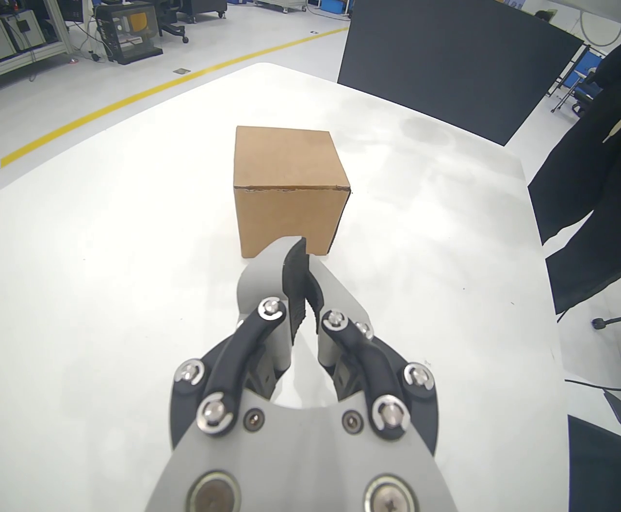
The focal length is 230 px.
Looking at this photo, is the carton located at (285,195) or the spot at (84,241) farther from where the picture was taken?

the spot at (84,241)

Which of the spot at (71,133) and the spot at (111,268) is at the greater distance from the camera?

the spot at (71,133)

Need depth of the table located at (121,242) from the camera.

20.9 cm

What's the camera's distance to the spot at (379,47)?

82.3 cm

